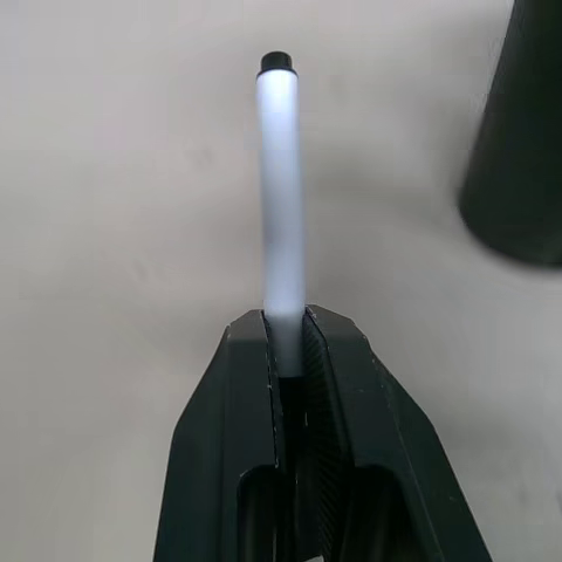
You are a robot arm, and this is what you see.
Question: Report the longest visible dimension of the white marker at (281,210).
Answer: 2.5 inches.

Question: distance from camera to the white marker at (281,210)?
Answer: 3.5 inches.

